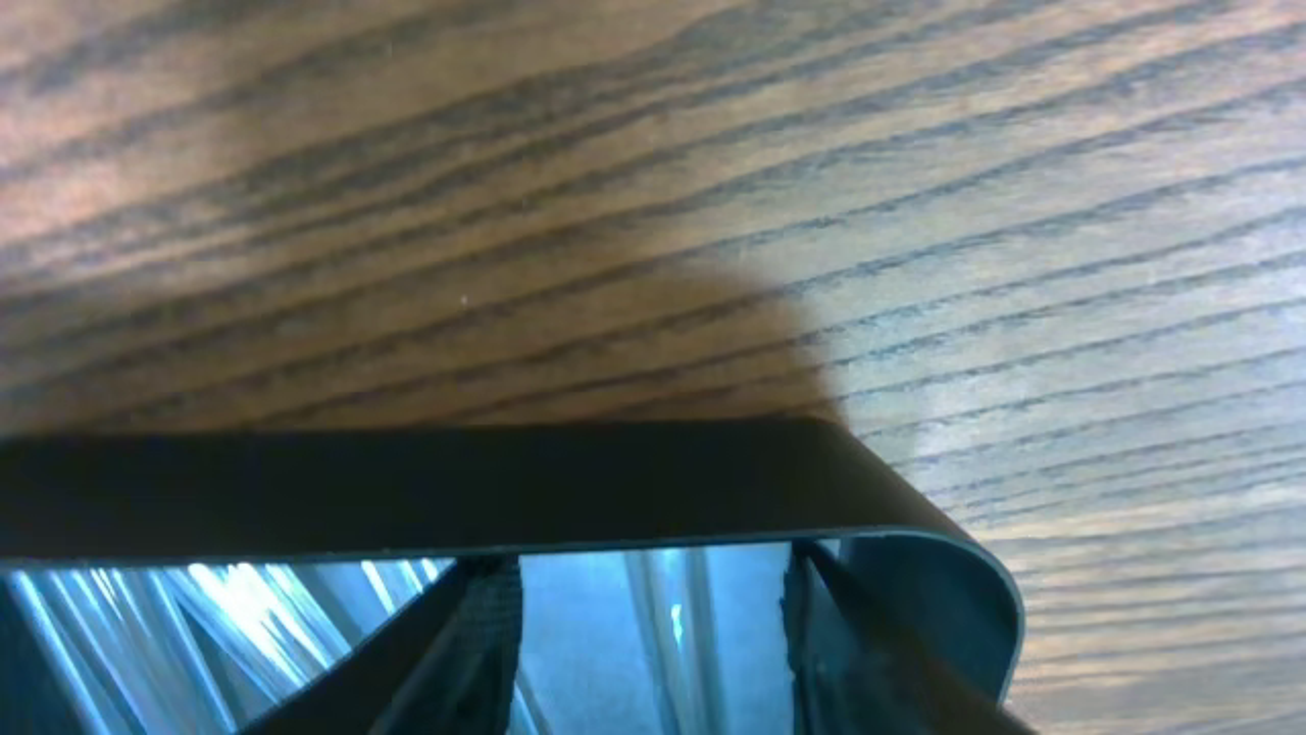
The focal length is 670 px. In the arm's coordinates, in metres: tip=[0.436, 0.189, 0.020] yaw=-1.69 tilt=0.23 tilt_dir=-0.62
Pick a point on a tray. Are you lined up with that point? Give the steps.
Tray: pixel (411, 491)
Spot straight below the gripper: (649, 459)
Offset right in the picture: about -0.035 m
Offset up in the picture: about 0.013 m, after correcting for the viewing angle (in raw pixels, the point is below the landing spot)
Picture right, in the arm's axes = (cos(yaw), sin(yaw)) = (cos(-1.69), sin(-1.69)) = (-0.119, -0.993)
Picture up, in the arm's axes = (-sin(yaw), cos(yaw)) = (0.993, -0.119)
Move = offset right * picture right + offset up * picture up = -0.035 * (-0.119, -0.993) + 0.013 * (0.993, -0.119) = (0.017, 0.033) m
Target = tip + move = (0.436, 0.189) + (0.017, 0.033) = (0.453, 0.222) m
Length of the move = sqrt(0.017^2 + 0.033^2) = 0.037 m
Lined up (within 0.02 m)? 0.037 >= 0.02, so no
